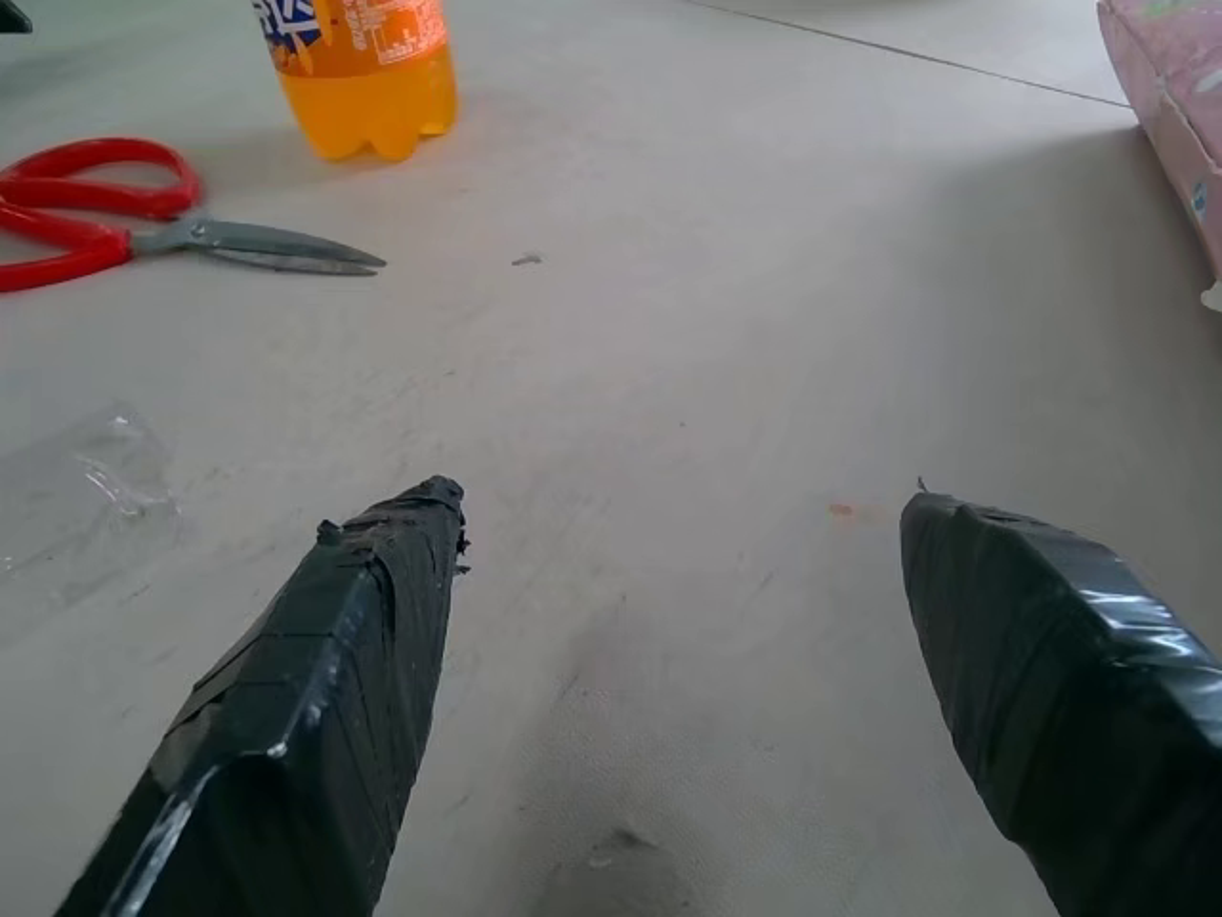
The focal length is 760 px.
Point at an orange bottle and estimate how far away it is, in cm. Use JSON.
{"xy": [363, 65], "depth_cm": 24.9}
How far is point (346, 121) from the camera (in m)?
0.26
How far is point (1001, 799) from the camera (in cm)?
7.4
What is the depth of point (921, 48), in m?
0.32
